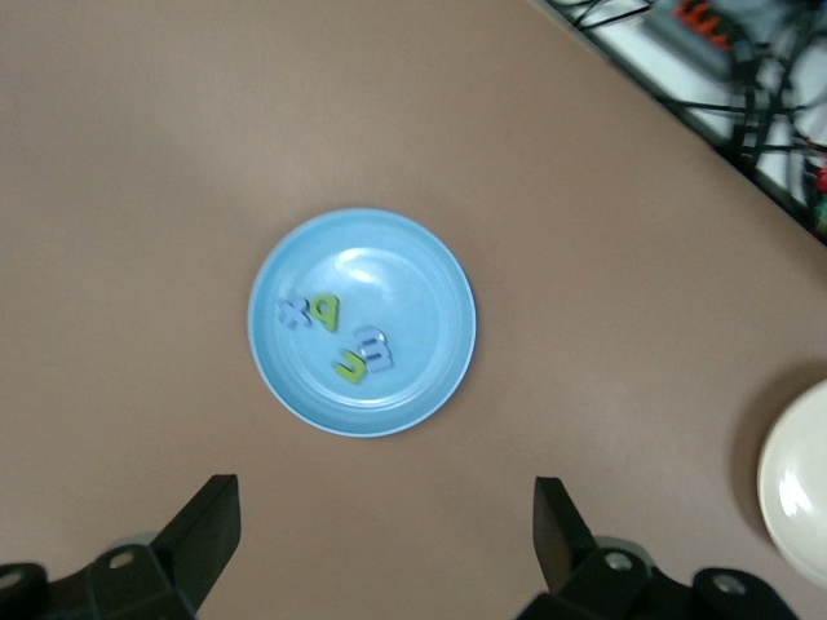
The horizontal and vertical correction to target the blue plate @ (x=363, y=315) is 40 millimetres to the left and 36 millimetres up.
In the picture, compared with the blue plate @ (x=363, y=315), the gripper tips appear lower.
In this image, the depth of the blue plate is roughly 461 millimetres.
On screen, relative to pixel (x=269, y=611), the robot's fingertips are higher.
